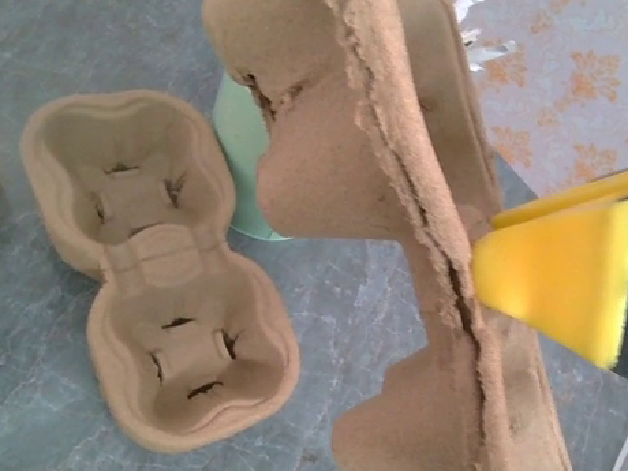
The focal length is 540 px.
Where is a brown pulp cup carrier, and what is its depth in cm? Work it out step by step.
Position in the image: (193, 346)
Endpoints: (106, 95), (223, 437)
Span in the image = sqrt((223 - 106)^2 + (437 - 95)^2) = 361 px
Real span ≈ 21.1 cm
Depth = focal length * real span / span in the image = 540 * 21.1 / 361 = 31.6 cm
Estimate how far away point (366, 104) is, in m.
0.095
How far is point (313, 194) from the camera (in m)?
0.128
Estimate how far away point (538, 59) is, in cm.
53.1
